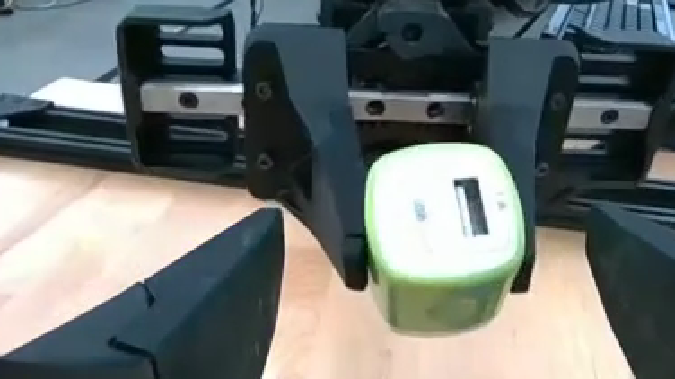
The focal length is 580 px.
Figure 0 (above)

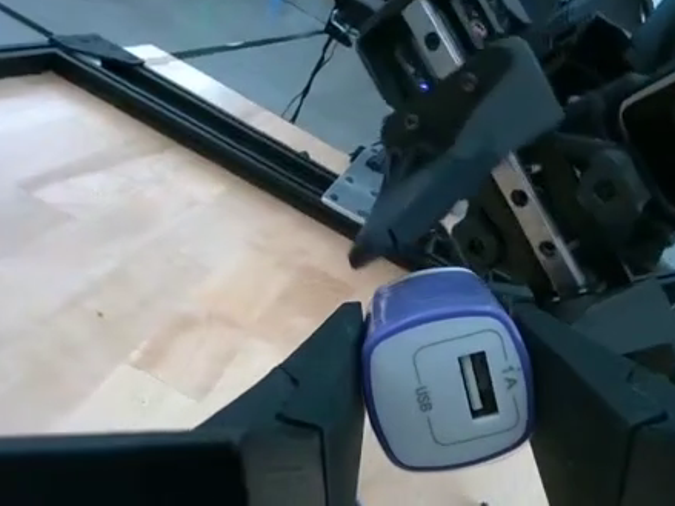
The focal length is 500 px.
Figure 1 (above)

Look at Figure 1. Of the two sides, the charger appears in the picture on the right.
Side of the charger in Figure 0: right.
